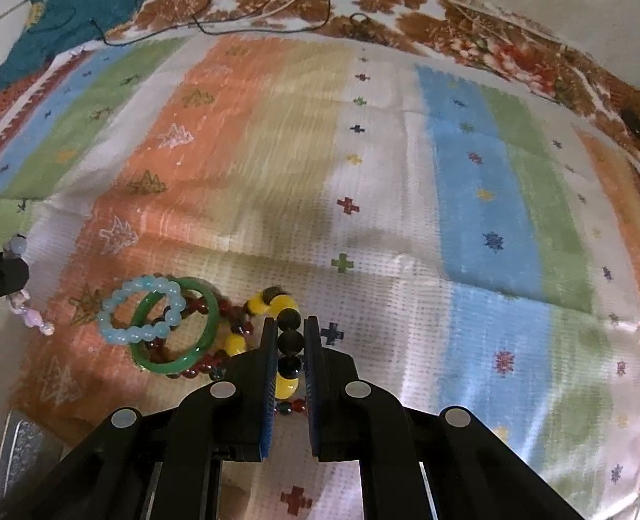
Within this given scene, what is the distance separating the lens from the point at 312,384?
82 mm

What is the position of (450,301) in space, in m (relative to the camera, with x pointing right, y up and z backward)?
(0.098, -0.031, -0.224)

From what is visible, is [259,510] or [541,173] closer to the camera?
[259,510]

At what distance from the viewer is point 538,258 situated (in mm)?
265

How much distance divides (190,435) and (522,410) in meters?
0.246

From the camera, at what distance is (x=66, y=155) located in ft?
0.904

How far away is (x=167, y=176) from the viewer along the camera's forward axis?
10.76 inches

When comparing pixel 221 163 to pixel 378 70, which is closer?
pixel 221 163

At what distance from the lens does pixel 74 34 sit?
1.394 feet

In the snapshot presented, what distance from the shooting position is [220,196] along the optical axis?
26.5cm

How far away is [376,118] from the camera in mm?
337

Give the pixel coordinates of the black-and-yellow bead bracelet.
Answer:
[289,329]

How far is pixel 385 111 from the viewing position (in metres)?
0.346

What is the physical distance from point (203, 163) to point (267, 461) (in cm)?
26.1

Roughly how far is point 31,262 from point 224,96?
0.284 metres

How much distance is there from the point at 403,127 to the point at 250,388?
0.334 metres

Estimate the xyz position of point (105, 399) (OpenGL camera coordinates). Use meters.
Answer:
(-0.151, -0.101, -0.174)

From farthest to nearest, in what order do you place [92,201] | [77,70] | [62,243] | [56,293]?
[77,70]
[92,201]
[62,243]
[56,293]
